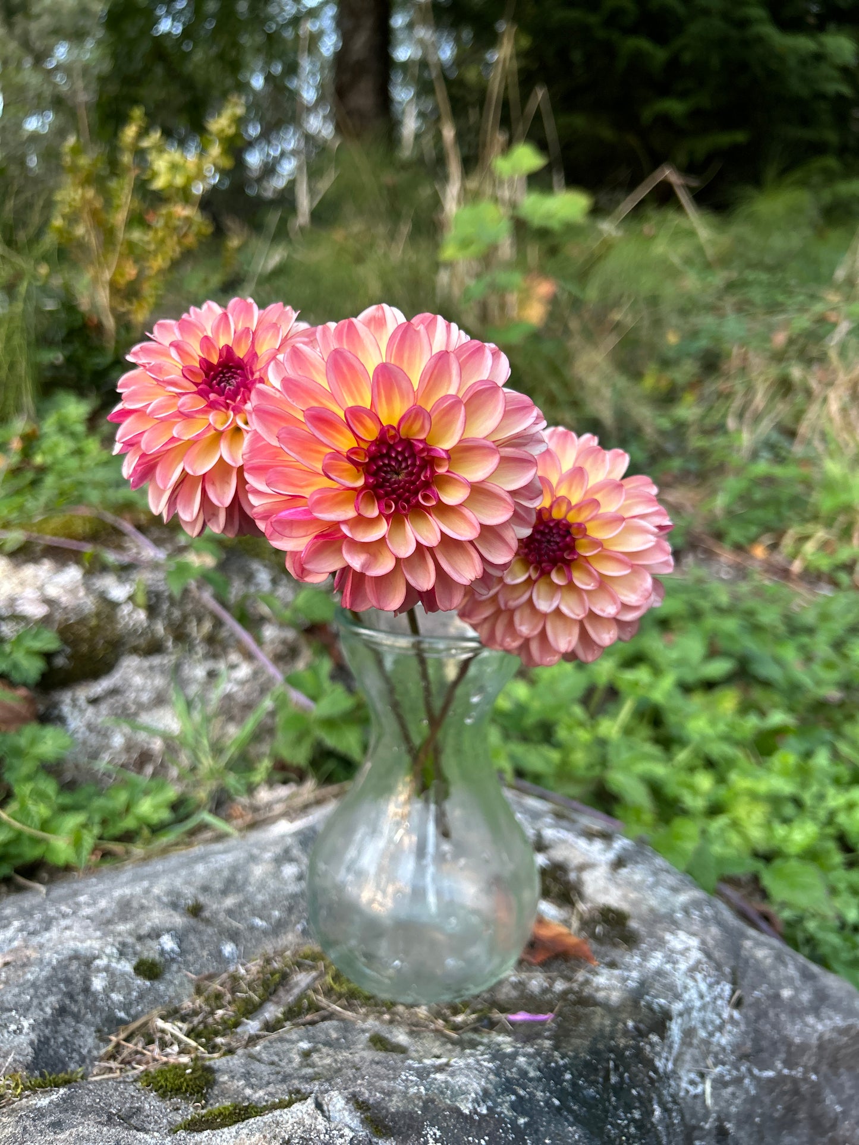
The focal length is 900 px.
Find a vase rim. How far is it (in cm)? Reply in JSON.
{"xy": [414, 642], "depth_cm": 33.2}
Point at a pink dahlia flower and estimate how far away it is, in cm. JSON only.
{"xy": [394, 459], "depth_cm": 25.9}
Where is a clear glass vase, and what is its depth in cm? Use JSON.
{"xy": [424, 822], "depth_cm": 37.6}
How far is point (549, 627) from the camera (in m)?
0.301
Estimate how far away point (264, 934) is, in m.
0.427
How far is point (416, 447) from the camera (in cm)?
25.8
